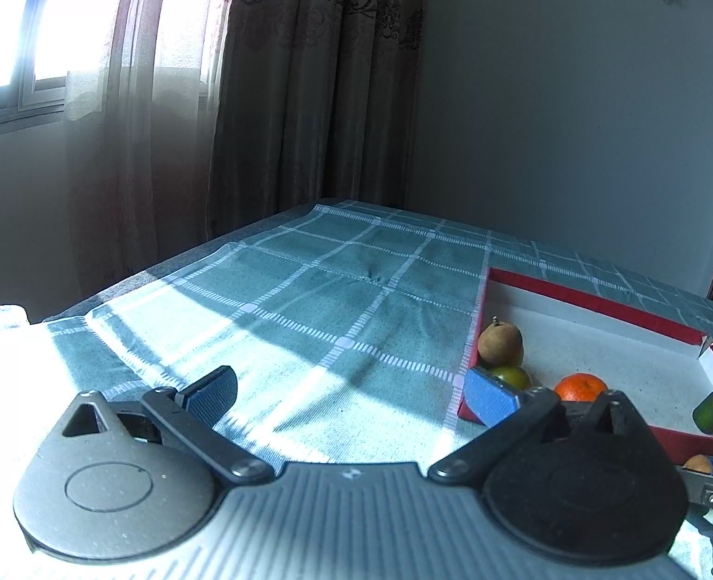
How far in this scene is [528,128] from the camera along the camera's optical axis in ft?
3.326

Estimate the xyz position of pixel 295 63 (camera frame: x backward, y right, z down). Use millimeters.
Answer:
(-713, -150, -560)

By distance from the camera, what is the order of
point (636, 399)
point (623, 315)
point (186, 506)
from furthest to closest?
point (623, 315)
point (636, 399)
point (186, 506)

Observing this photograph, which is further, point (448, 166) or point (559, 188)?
point (448, 166)

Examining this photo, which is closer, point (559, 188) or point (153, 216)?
point (153, 216)

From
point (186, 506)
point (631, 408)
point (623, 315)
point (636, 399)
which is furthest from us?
point (623, 315)

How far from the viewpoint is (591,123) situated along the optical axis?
34.44 inches

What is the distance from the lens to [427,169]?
4.207 ft

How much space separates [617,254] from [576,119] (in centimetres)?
49.3

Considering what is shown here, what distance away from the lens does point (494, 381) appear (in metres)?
0.115

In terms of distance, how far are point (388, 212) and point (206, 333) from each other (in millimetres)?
473

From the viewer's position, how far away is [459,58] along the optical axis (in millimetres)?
1048

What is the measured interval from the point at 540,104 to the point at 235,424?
1.282 metres

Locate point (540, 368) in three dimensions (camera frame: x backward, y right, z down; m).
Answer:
(-0.245, 0.148, 0.064)

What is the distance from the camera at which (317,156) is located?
0.862 meters

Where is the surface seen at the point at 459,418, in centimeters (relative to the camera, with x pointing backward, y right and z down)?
(-19.9, 6.5, 8.0)

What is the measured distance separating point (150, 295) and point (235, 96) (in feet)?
2.061

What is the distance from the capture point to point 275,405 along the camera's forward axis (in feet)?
0.630

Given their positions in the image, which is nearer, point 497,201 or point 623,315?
point 623,315

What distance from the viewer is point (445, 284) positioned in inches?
14.63

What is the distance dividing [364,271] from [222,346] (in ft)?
0.615

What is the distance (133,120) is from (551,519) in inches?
29.72

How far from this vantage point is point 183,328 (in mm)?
247
